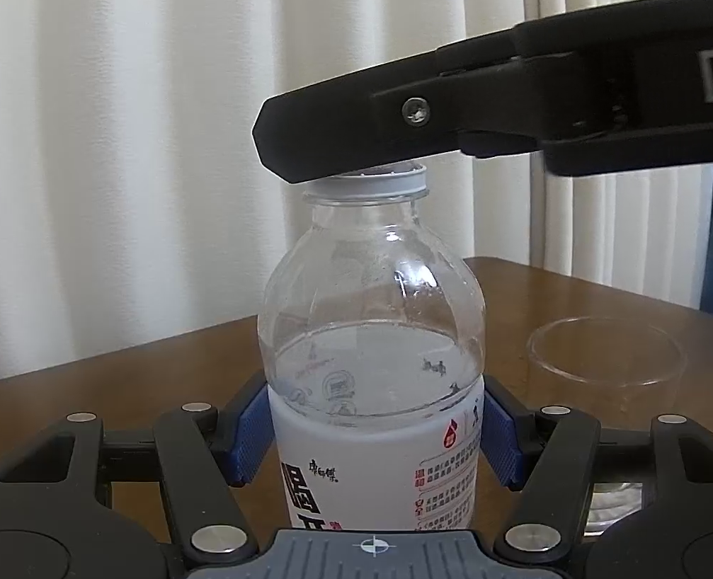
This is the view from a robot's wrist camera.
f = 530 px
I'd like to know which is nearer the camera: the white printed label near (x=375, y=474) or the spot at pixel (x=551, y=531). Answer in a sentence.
Of the white printed label near (x=375, y=474) and the spot at pixel (x=551, y=531), the one in front from the camera's view is the spot at pixel (x=551, y=531).

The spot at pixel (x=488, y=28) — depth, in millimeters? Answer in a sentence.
In this image, the depth of the spot at pixel (x=488, y=28) is roughly 628 millimeters.

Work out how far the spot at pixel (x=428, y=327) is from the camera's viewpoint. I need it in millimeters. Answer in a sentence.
In this image, the depth of the spot at pixel (x=428, y=327) is roughly 111 millimeters.

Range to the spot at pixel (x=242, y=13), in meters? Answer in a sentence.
The distance between the lens and the spot at pixel (x=242, y=13) is 0.459 meters.

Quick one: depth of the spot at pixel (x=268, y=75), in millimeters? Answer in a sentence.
The spot at pixel (x=268, y=75) sits 495 millimeters from the camera.

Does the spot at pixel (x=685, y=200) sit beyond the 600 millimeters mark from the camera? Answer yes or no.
Yes

